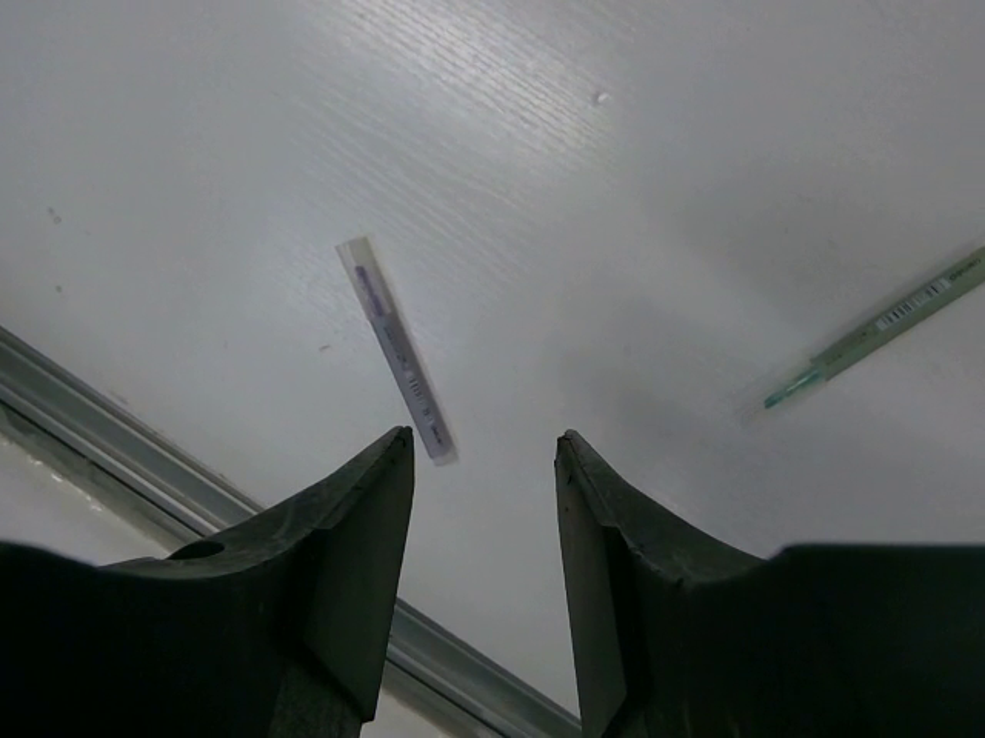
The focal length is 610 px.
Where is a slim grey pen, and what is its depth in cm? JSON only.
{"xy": [397, 351], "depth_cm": 29.2}
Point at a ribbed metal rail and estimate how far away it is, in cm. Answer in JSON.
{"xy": [140, 446], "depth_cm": 35.4}
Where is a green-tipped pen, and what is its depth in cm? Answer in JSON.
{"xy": [885, 326], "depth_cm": 24.1}
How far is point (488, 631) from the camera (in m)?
0.339
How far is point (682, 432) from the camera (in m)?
0.280
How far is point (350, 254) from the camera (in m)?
0.288
